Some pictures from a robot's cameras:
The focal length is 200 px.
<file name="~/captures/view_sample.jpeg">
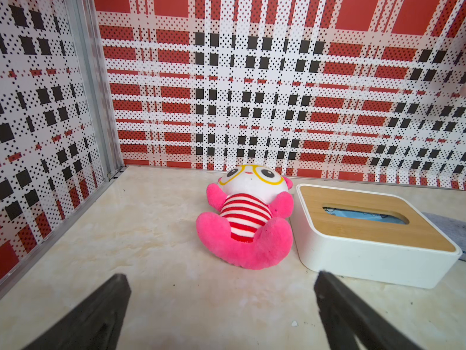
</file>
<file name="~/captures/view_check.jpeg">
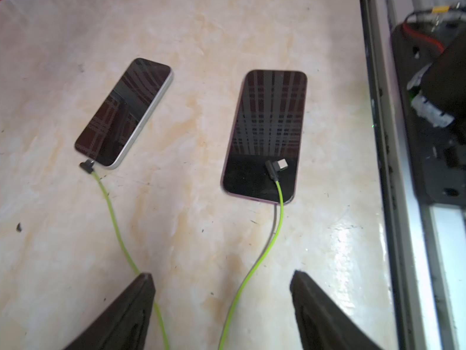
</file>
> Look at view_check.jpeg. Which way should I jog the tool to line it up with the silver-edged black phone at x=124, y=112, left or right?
left
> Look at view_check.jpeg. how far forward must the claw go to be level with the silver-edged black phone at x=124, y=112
19.5 centimeters
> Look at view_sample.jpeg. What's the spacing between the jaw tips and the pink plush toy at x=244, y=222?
16.0 centimeters
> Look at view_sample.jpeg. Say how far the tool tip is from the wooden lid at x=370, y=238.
24.3 centimeters
